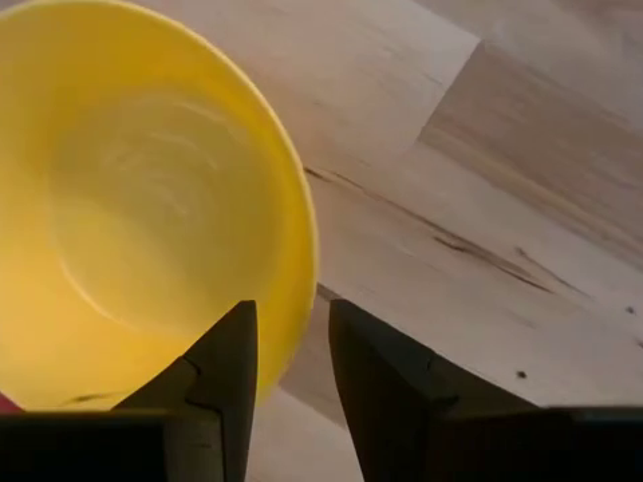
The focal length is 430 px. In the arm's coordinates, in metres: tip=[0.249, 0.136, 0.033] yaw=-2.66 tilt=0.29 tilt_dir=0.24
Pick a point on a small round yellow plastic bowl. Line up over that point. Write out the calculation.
Small round yellow plastic bowl: pixel (107, 205)
Where the gripper would land: (329, 256)
Error right in the picture ~ -0.078 m
Error up in the picture ~ 0.017 m
Picture right, in the arm's axes = (cos(yaw), sin(yaw)) = (cos(-2.66), sin(-2.66)) = (-0.886, -0.463)
Picture up, in the arm's axes = (-sin(yaw), cos(yaw)) = (0.463, -0.886)
Move = error right * picture right + error up * picture up = -0.078 * (-0.886, -0.463) + 0.017 * (0.463, -0.886) = (0.077, 0.021) m
New position = tip + move = (0.249, 0.136) + (0.077, 0.021) = (0.326, 0.157) m
Length of the move = sqrt(0.077**2 + 0.021**2) = 0.080 m
Lined up before moving (within 0.02 m)? 0.080 >= 0.02, so no
